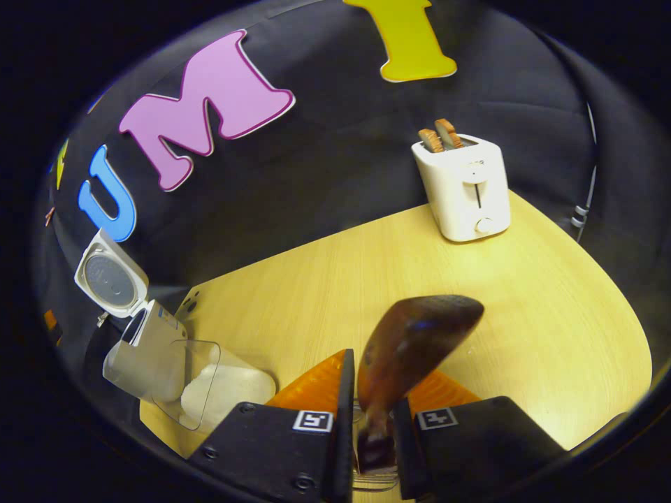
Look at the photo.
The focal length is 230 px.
Tell me the distance between the white toaster @ <464, 185> and the point at <276, 128>. Roughly is fine.
about 13 in
At what distance from the camera does the white toaster @ <464, 185> appear? Roughly is fine.
about 10 in
How much distance separates the camera from the point at <405, 151>? Roughly is fine.
about 15 in
